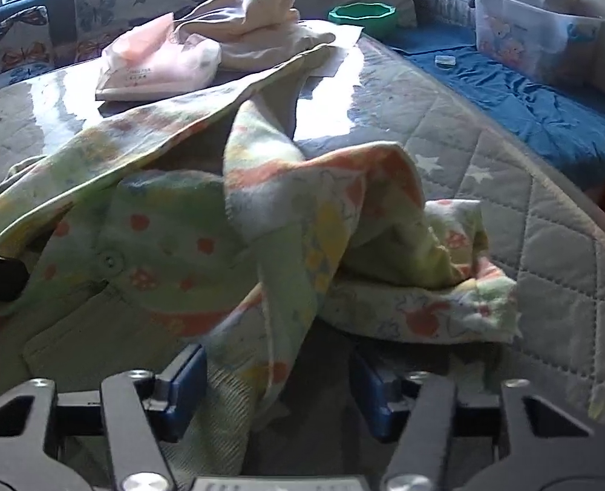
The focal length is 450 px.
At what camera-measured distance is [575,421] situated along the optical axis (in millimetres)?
67

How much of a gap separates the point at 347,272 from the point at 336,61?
34.0cm

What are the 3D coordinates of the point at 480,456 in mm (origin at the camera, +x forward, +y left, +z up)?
(133, -62, -72)

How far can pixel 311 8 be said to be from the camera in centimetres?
167.5

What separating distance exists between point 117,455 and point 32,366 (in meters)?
0.116

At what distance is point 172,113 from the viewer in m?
0.245

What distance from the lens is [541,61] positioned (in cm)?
116.6

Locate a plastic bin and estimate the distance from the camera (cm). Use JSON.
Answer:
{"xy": [532, 27], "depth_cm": 114.4}

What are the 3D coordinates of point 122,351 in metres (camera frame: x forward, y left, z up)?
(0.157, 0.068, -0.040)

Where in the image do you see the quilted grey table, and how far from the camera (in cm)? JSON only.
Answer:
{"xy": [550, 251], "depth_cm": 23.0}

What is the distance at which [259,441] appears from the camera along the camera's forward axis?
0.516 ft

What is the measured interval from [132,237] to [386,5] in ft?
6.034

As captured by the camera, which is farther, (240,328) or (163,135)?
(163,135)

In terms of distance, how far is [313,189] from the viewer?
0.153m

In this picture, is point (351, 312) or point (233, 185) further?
point (351, 312)

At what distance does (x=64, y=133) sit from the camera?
1.233ft

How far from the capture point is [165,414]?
0.271 ft

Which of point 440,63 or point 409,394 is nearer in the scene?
point 409,394

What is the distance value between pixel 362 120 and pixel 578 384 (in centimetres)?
25.8
